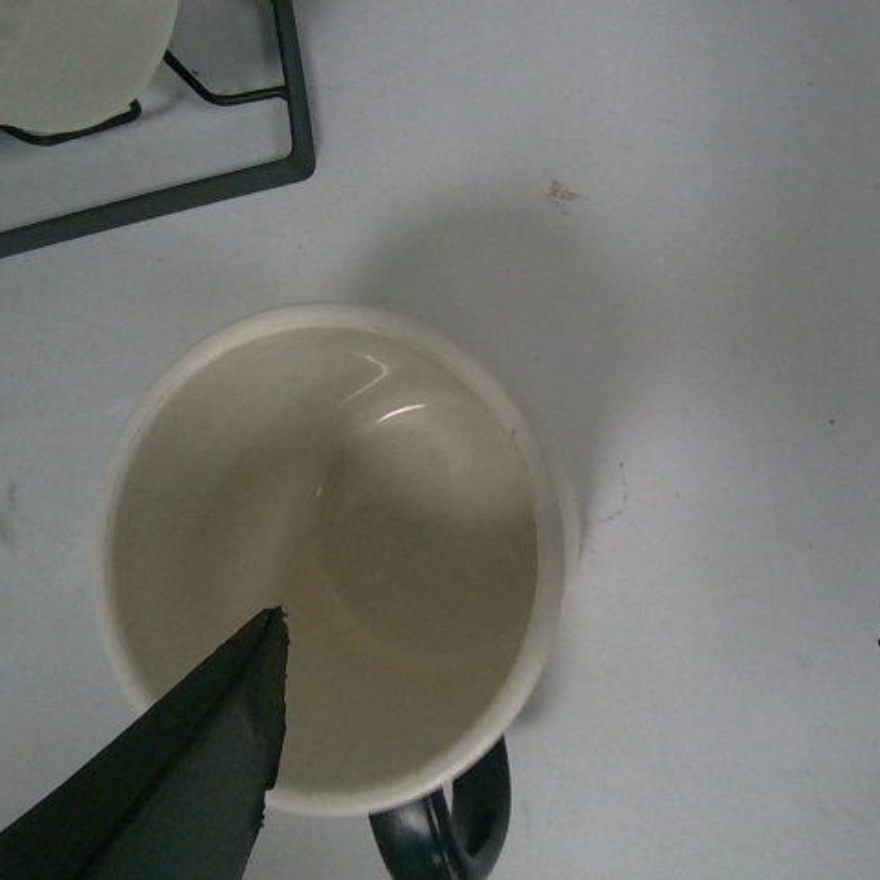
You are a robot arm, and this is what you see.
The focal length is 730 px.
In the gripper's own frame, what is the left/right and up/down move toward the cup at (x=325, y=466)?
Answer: left 6.1cm, down 4.7cm
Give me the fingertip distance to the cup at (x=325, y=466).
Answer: 13.9cm
